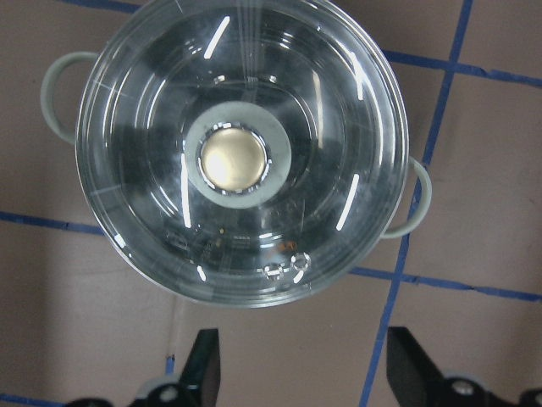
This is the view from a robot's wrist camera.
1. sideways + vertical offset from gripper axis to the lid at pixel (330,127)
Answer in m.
right by 0.033 / up by 0.100
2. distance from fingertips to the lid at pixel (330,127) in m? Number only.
0.191
